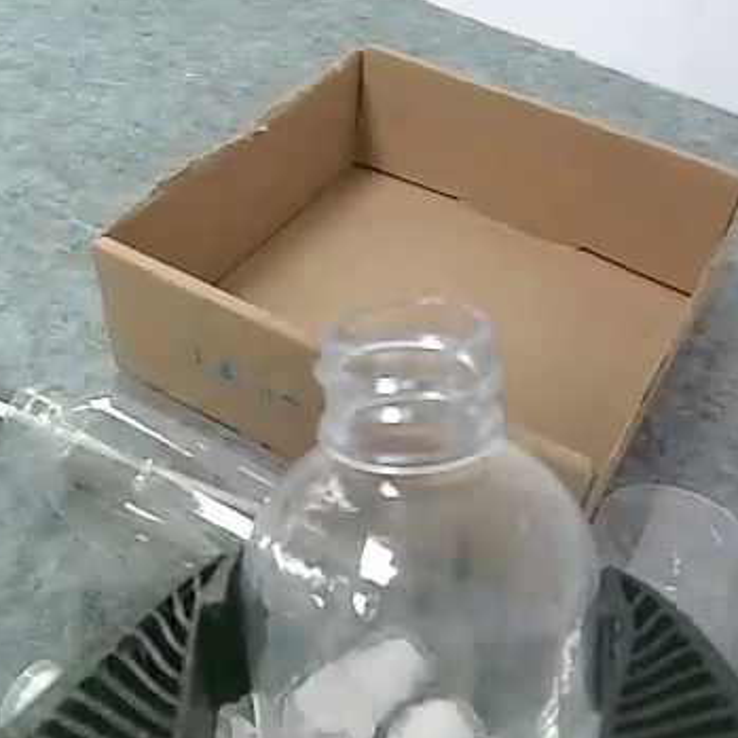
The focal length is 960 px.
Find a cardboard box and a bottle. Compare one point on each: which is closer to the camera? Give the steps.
Cardboard box: at (402, 178), depth ≈ 38.9 cm
Bottle: at (417, 527), depth ≈ 11.6 cm
Compare the depths: 11.6 < 38.9
Closer: bottle
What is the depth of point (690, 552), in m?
0.259
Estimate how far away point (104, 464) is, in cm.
27.9
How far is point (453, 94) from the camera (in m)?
0.353
